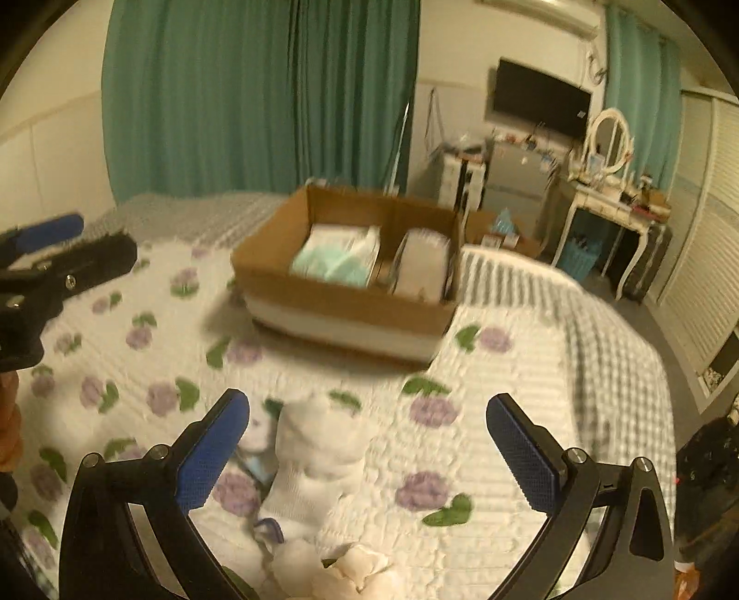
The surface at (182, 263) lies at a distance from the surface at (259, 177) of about 1.5 m.
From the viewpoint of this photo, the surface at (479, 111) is 1.5 m away.
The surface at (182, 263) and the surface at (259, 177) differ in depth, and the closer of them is the surface at (182, 263).
